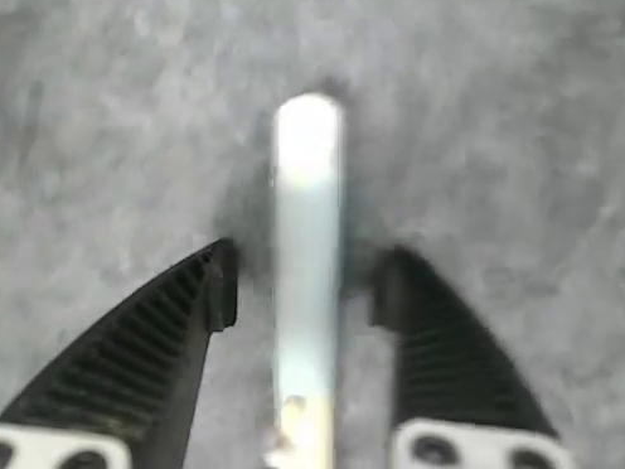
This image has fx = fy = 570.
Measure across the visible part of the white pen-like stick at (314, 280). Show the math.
Real size ≈ 1.4 cm
Endpoints: (275, 280), (341, 281)
Size in pixels = √((341 − 275)² + (281 − 280)²) = 66 px
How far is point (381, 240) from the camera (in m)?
0.120
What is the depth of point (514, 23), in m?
0.106
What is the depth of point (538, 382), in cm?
13.1
